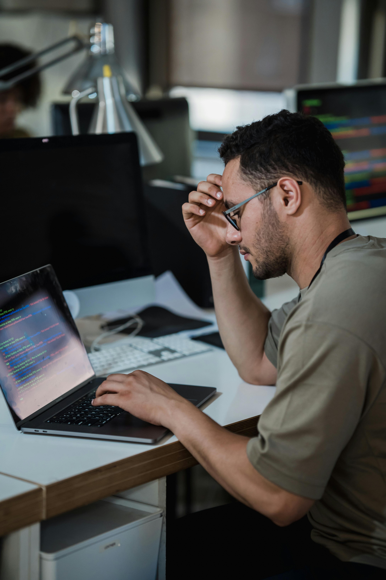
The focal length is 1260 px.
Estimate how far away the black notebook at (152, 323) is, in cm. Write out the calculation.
Edges: (105, 325), (211, 323)
Real size ≈ 23.1 cm
Size in pixels = √((211 - 105)² + (325 - 323)²) = 106 px
Depth = focal length · real size / size in pixels = 1260 · 23.1 / 106 = 274.6 cm
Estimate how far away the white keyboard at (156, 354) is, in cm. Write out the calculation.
Edges: (94, 372), (206, 345)
Real size ≈ 23.2 cm
Size in pixels = √((206 - 94)² + (372 - 345)²) = 115 px
Depth = focal length · real size / size in pixels = 1260 · 23.2 / 115 = 254.2 cm
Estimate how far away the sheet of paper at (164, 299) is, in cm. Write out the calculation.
Edges: (104, 316), (217, 330)
Real size ≈ 26.5 cm
Size in pixels = √((217 - 104)² + (330 - 316)²) = 114 px
Depth = focal length · real size / size in pixels = 1260 · 26.5 / 114 = 292.9 cm
